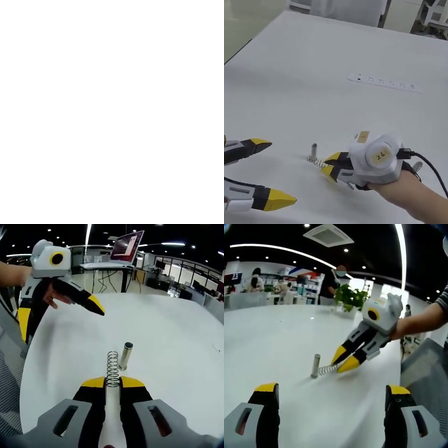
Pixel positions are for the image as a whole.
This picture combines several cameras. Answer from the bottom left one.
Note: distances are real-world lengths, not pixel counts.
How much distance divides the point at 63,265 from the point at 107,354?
0.199m

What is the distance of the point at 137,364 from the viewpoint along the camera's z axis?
0.576ft

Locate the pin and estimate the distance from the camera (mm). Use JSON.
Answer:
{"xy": [126, 355], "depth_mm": 140}

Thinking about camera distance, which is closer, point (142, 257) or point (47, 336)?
point (47, 336)

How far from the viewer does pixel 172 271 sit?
13.056 ft

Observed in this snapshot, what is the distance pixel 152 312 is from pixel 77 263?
5.642 meters

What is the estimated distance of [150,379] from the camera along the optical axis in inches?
6.01

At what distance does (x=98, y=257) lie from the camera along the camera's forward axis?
4046 mm

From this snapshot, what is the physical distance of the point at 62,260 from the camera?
127 millimetres

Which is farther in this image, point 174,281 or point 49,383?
point 174,281

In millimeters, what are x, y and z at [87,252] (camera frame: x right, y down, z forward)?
(-1260, -4505, 3789)

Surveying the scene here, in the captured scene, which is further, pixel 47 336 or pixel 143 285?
pixel 143 285

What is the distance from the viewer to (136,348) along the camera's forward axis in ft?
0.674

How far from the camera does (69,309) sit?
0.320 meters

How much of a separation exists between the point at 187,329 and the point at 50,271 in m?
0.434

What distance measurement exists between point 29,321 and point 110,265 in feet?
1.518

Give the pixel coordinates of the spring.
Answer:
[113,366]

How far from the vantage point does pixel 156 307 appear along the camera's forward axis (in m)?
0.395

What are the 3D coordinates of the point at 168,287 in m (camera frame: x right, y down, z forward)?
(2.955, -2.528, 4.116)
